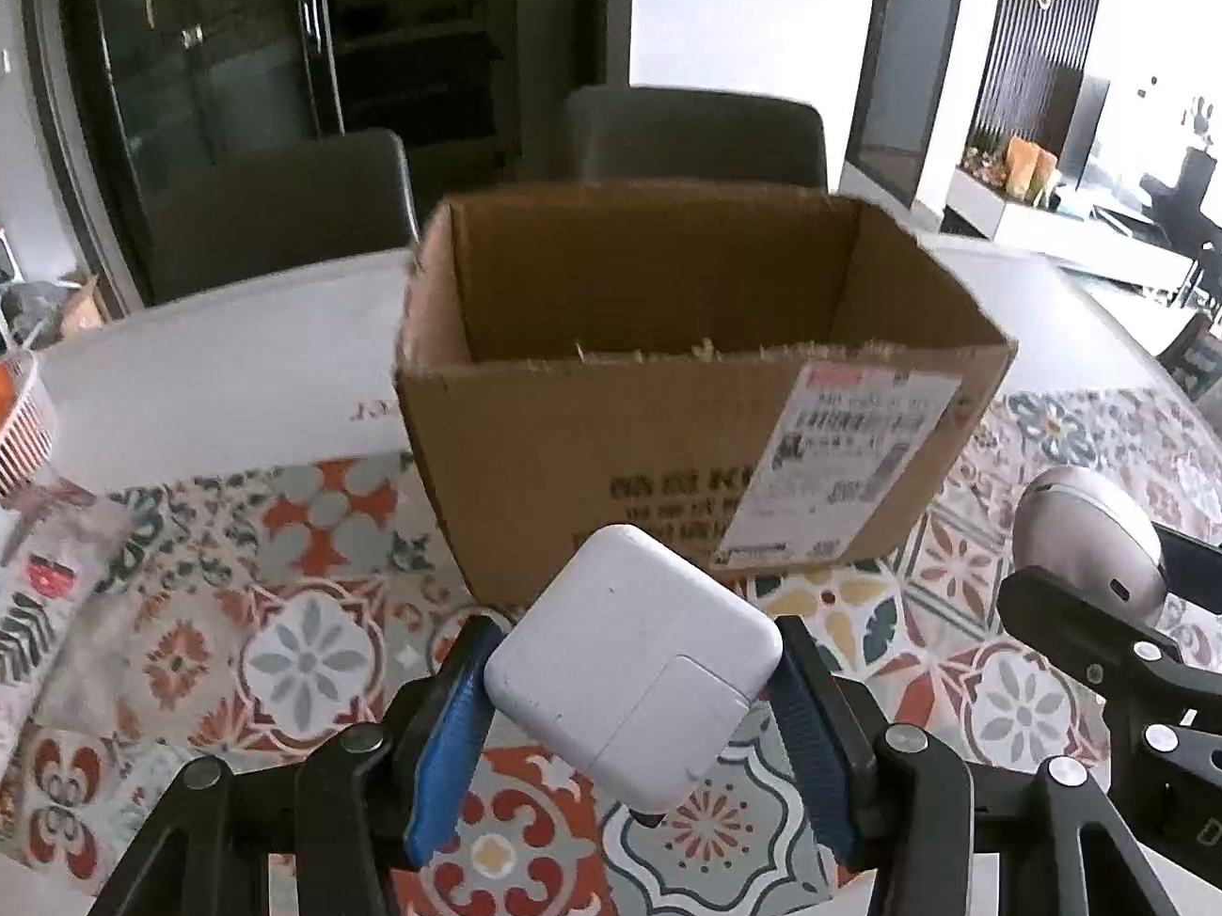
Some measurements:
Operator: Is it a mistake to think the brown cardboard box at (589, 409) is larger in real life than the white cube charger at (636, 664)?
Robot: no
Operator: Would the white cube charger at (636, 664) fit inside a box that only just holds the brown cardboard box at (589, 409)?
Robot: yes
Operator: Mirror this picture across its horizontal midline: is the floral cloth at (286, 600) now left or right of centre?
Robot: left
